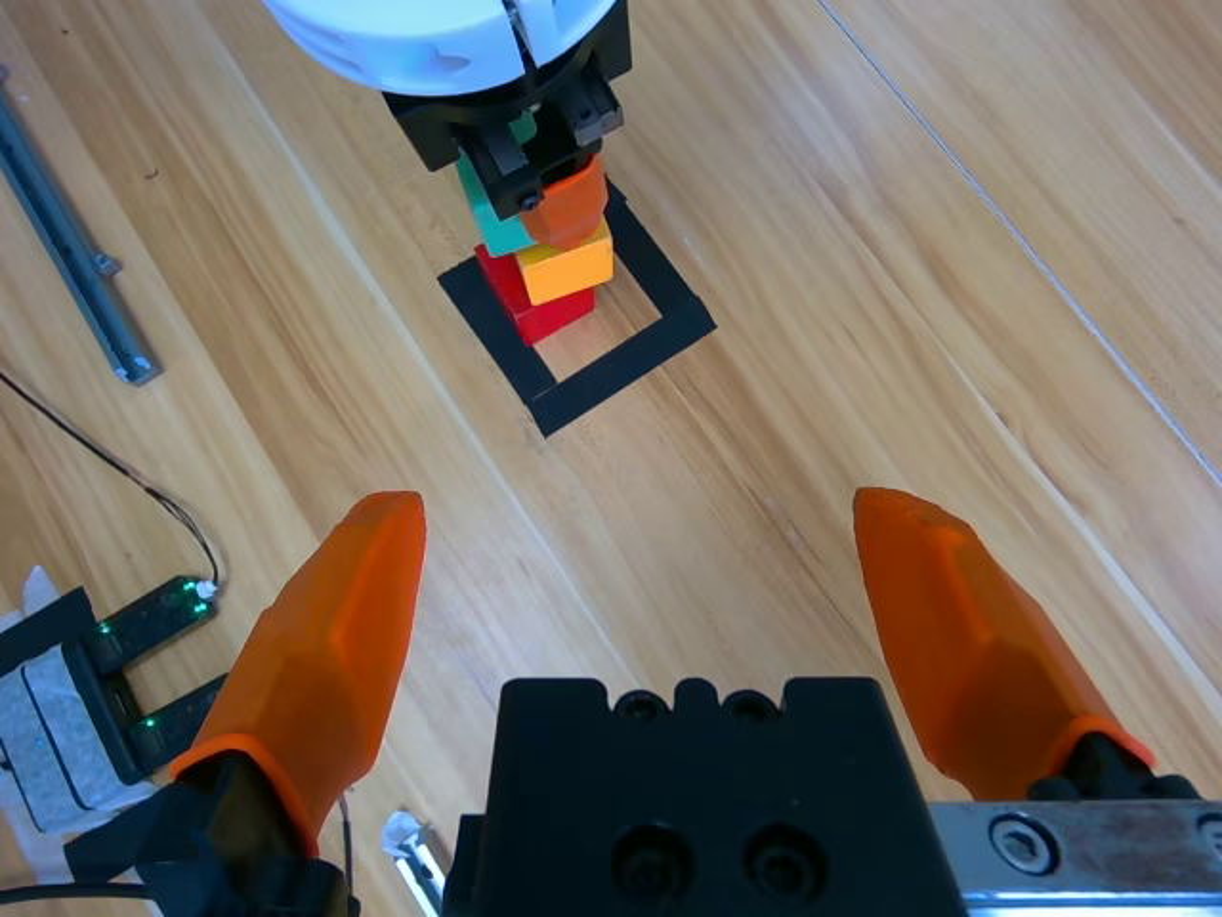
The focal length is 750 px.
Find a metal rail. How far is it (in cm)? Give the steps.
Position in the image: (75, 241)
Endpoints: (43, 243), (83, 221)
Span in pixels = sqrt((83 - 43)^2 + (243 - 221)^2) = 46 px
Actual span ≈ 2.4 cm
Depth = focal length * actual span / span in pixels = 750 * 2.4 / 46 = 39.1 cm
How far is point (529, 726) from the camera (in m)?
0.076
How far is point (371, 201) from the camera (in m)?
0.390
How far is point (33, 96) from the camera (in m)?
0.404
